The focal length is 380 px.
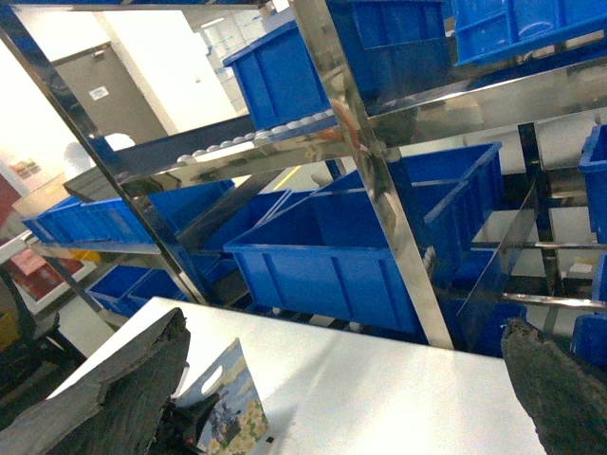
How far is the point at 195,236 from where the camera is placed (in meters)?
1.013

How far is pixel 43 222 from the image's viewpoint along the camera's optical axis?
4.937 feet

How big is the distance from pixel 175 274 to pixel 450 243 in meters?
0.673

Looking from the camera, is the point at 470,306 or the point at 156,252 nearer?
the point at 470,306

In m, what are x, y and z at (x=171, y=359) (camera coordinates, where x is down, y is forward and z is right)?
(0.029, 0.087, -0.032)

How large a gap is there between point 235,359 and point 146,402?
42.8cm

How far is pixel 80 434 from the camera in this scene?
0.198 ft

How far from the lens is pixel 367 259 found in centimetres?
63.7

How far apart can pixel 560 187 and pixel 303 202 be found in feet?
2.277

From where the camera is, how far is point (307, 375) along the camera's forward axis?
62.0 cm

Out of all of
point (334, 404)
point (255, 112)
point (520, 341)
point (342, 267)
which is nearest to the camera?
point (520, 341)

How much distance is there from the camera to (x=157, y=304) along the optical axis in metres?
1.071

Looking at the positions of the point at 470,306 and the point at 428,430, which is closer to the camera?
the point at 428,430

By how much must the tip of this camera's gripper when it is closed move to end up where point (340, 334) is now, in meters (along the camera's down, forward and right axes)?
(0.152, 0.570, 0.043)

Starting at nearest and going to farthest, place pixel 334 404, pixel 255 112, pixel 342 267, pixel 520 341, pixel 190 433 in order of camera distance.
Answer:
pixel 520 341 < pixel 190 433 < pixel 334 404 < pixel 342 267 < pixel 255 112

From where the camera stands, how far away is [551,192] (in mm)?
1024

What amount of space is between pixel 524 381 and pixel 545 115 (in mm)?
275

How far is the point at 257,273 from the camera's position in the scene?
87.1 cm

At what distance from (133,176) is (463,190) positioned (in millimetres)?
710

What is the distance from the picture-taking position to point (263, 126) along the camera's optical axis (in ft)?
2.780

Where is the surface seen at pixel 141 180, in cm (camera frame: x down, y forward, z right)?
(-11.4, 79.0, -35.3)

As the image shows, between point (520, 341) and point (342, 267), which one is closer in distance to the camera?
point (520, 341)

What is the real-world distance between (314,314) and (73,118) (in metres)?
0.651

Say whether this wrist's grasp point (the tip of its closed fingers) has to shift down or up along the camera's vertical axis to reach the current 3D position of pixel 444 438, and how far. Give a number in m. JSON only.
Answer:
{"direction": "down", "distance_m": 0.221}

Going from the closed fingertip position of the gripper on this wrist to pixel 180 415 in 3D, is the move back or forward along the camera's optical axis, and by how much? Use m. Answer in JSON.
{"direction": "forward", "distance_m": 0.328}

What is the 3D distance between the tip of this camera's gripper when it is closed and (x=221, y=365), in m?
0.408

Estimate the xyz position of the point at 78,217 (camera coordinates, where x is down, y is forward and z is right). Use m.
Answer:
(-0.060, 1.265, -0.779)
